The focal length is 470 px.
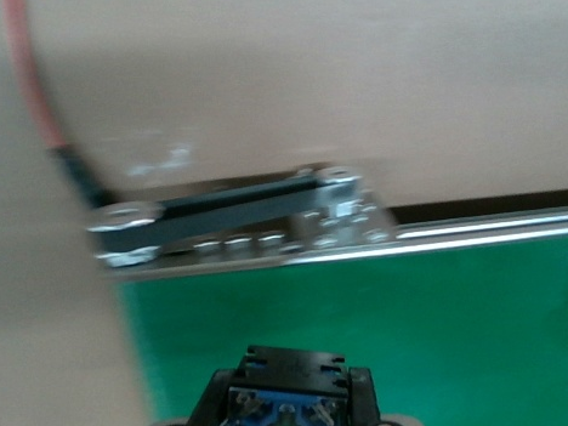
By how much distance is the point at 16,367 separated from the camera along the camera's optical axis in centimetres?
30.7

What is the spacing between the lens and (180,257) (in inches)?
8.50

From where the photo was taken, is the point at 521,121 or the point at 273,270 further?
the point at 521,121

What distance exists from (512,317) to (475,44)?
148 mm

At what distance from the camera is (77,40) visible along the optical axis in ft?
0.772

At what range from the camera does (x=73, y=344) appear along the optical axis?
304 mm

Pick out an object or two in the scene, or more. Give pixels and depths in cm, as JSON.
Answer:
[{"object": "button", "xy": [283, 413], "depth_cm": 13.0}]

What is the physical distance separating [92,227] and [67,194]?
74 millimetres

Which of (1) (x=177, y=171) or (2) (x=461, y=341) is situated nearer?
(2) (x=461, y=341)

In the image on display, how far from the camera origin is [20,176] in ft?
0.852

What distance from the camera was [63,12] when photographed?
0.230m

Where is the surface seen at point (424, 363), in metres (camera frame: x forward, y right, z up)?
(0.243, 0.075, -0.080)

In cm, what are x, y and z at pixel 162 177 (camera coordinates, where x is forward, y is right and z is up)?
(26.6, -6.7, 1.9)

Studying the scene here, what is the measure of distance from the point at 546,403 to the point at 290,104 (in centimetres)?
22.6

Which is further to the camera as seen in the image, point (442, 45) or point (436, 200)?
point (436, 200)

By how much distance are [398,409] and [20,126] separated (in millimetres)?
250

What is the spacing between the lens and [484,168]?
10.90 inches

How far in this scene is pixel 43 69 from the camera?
0.240 m
